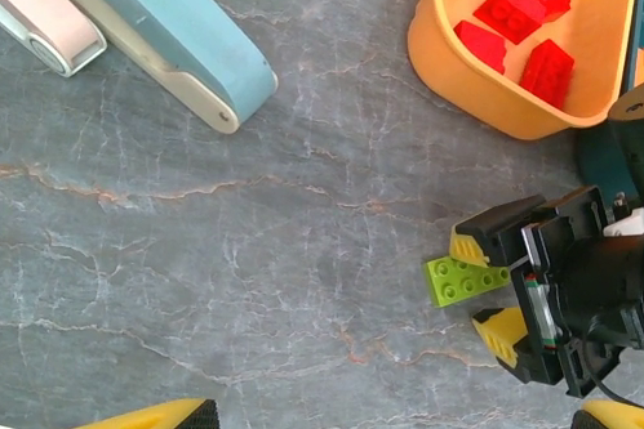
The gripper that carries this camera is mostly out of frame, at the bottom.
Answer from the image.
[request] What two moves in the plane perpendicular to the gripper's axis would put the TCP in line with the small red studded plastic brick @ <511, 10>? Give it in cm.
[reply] right 9.0 cm, up 5.9 cm
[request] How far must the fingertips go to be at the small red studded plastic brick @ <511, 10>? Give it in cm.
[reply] 38.1 cm
